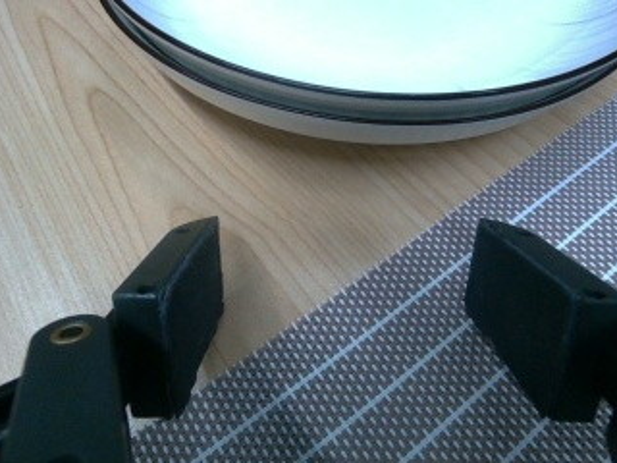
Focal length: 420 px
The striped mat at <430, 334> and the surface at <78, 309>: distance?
8.8 centimeters
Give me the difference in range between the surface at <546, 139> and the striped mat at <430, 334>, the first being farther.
3.1 centimeters
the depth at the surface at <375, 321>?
10.4 centimeters
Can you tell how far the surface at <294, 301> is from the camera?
10.6 centimeters
